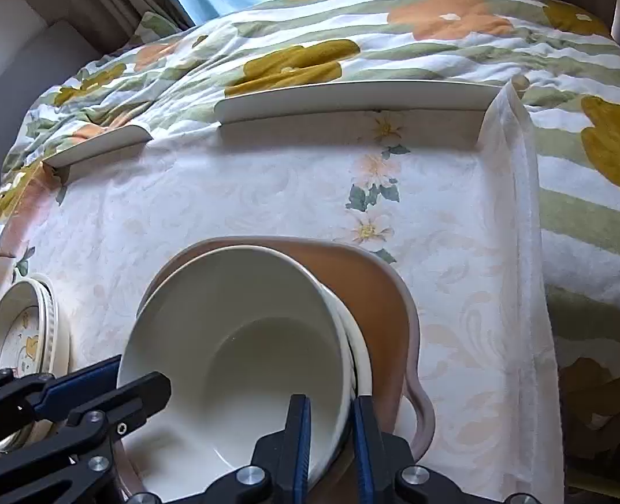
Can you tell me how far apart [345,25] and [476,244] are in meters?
0.793

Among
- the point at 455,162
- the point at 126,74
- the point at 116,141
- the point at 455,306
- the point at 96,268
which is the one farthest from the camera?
the point at 126,74

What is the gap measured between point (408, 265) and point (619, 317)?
0.378m

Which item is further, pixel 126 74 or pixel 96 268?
pixel 126 74

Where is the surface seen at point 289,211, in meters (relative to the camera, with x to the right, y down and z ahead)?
(-0.015, -0.030, 0.263)

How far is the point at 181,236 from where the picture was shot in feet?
0.943

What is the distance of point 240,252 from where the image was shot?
143mm

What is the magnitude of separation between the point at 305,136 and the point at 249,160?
5.3 centimetres

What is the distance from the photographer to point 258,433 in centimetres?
14.7

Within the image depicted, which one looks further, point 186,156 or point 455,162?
point 186,156

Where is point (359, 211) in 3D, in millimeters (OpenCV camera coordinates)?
(34, -29, 245)

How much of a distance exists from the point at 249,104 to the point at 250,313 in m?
0.225

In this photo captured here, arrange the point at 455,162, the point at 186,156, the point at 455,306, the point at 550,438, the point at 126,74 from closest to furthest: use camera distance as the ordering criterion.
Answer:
the point at 550,438, the point at 455,306, the point at 455,162, the point at 186,156, the point at 126,74

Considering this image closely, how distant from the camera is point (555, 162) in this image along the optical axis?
1.378ft

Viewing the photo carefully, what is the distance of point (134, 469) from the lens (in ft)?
0.391

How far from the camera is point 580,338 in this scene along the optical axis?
1.244ft

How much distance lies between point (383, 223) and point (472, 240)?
0.059 meters

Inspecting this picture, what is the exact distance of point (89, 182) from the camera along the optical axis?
40.6cm

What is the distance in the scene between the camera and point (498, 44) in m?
0.594

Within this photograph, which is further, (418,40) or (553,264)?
(418,40)

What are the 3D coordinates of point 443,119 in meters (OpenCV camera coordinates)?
(0.103, -0.109, 0.256)

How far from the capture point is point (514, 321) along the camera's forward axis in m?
0.158

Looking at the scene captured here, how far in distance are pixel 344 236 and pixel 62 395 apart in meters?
0.190
